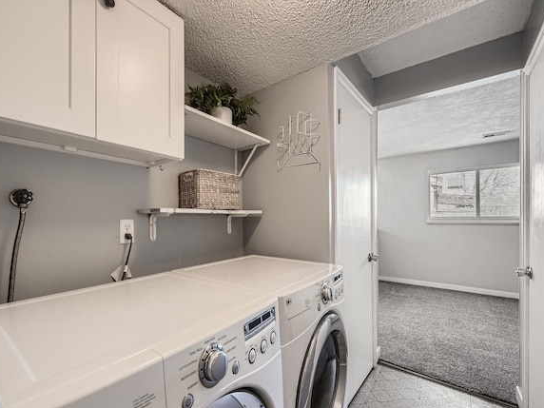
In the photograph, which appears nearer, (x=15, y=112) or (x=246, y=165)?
(x=15, y=112)

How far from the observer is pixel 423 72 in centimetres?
210

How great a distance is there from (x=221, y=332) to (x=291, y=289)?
41cm

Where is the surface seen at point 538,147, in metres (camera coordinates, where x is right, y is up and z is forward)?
(1.35, 0.28, 1.39)

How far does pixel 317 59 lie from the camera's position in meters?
1.59

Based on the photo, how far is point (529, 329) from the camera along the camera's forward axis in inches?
60.5

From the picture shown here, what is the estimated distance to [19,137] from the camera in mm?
925

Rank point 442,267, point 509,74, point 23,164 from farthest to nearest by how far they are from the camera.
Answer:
point 442,267 > point 509,74 > point 23,164

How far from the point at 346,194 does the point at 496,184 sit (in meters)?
3.88

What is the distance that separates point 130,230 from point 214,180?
523mm

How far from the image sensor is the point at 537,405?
1359mm

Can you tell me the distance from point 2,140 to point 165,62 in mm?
673

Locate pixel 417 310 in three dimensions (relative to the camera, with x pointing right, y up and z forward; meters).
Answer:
(1.93, -1.43, 3.50)

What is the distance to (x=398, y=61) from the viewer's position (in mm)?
2090

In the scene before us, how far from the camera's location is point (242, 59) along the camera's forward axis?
61.6 inches

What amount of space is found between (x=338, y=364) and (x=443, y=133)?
3.60m

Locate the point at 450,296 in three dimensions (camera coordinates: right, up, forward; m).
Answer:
(2.75, -1.44, 4.10)

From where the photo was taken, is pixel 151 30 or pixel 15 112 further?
pixel 151 30

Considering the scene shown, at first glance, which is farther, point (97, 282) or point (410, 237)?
point (410, 237)

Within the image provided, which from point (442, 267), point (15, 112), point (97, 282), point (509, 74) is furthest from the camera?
point (442, 267)

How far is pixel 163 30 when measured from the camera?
3.67 ft

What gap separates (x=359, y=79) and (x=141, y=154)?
171cm

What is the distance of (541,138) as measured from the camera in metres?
1.35
